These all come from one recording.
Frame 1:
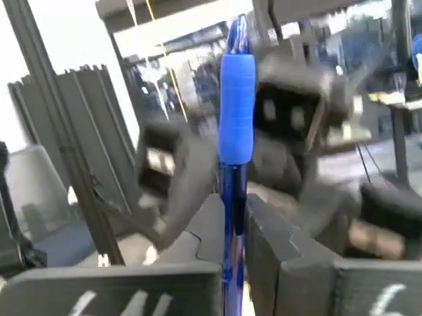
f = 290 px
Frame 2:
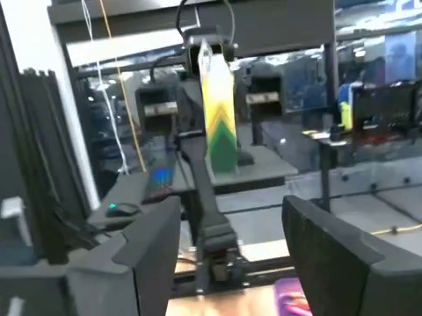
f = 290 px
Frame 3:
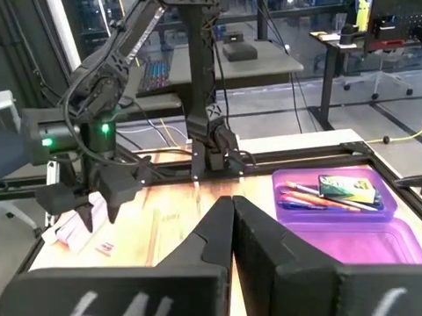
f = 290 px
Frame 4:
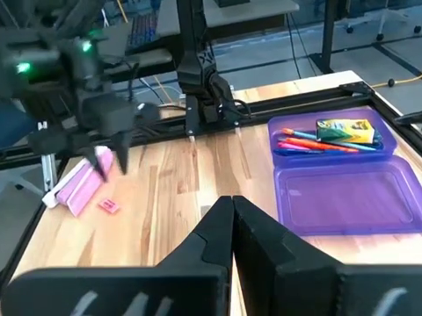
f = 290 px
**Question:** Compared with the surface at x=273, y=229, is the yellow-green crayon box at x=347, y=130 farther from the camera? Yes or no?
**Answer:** yes

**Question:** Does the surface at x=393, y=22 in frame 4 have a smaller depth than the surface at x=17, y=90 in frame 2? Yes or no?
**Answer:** no

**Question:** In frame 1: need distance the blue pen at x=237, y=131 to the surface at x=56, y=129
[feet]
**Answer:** 1.8ft

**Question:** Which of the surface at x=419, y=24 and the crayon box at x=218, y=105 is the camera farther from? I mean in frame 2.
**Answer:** the surface at x=419, y=24

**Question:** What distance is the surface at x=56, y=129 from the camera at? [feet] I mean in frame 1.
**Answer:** 1.8ft

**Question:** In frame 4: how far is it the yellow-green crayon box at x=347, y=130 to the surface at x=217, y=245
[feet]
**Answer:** 1.8ft

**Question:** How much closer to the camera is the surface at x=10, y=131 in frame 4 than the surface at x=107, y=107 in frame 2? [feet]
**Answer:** 6.6ft

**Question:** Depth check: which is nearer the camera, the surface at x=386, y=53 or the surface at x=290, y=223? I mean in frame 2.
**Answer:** the surface at x=290, y=223

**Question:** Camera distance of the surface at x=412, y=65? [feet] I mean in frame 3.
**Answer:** 11.2ft

